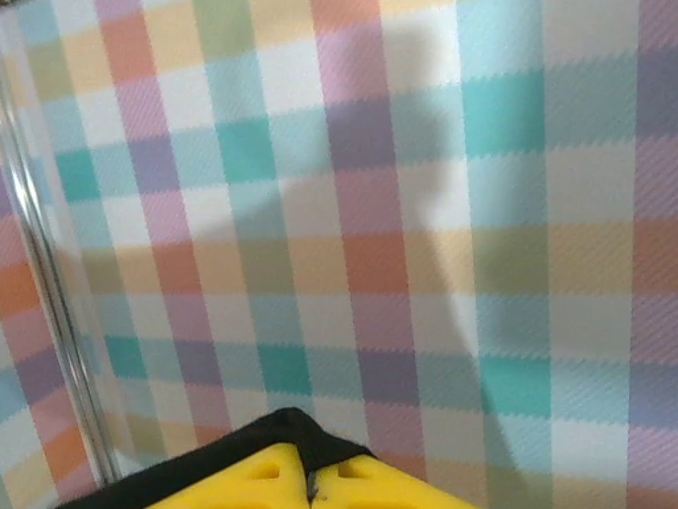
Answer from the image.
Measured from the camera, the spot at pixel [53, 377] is 967 millimetres away.
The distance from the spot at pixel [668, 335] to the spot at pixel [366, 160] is 410 millimetres.
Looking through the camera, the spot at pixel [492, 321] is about 686 millimetres away.
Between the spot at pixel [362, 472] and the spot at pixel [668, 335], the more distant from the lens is the spot at pixel [668, 335].
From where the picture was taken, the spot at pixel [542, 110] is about 599 millimetres away.
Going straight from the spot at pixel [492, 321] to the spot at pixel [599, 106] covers 279 millimetres.
